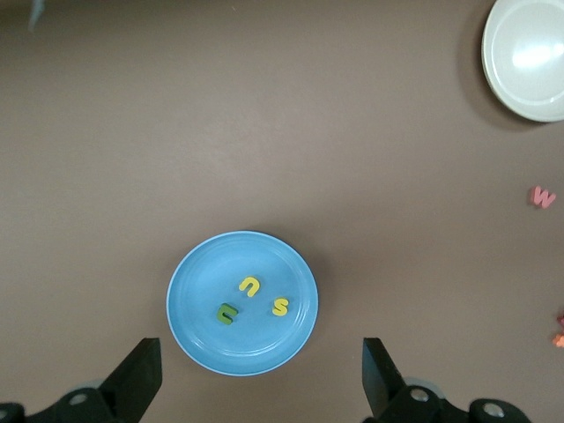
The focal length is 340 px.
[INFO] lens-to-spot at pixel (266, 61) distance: 44.1 cm.
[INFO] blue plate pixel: (202, 339)
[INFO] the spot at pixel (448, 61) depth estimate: 46.4 cm.
